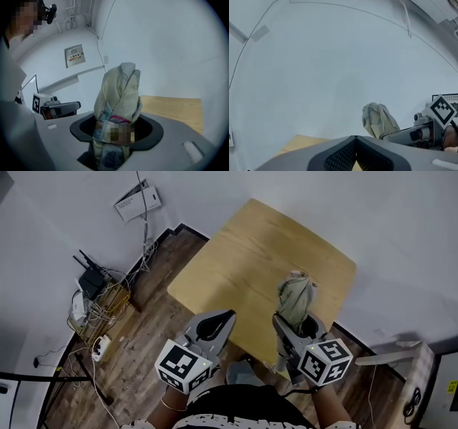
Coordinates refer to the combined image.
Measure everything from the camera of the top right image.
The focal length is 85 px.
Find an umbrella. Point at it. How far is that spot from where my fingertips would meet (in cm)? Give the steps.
Where the fingertips would meet: pixel (361, 132), depth ≈ 11.0 cm
Umbrella: pixel (379, 121), depth ≈ 21.1 cm
Ahead = object depth − fingertip depth = 21.1 − 11.0 = 10.1 cm
Right of the fingertips ≈ 5.5 cm
Down from the fingertips ≈ 1.9 cm
Distance = √(ahead² + right² + down²) = √(10.1² + 5.5² + 1.9²) = 11.7 cm
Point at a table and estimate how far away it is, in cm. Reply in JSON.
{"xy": [296, 144], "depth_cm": 42.3}
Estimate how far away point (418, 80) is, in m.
0.867
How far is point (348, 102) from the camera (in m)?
0.659
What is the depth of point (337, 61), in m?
0.671
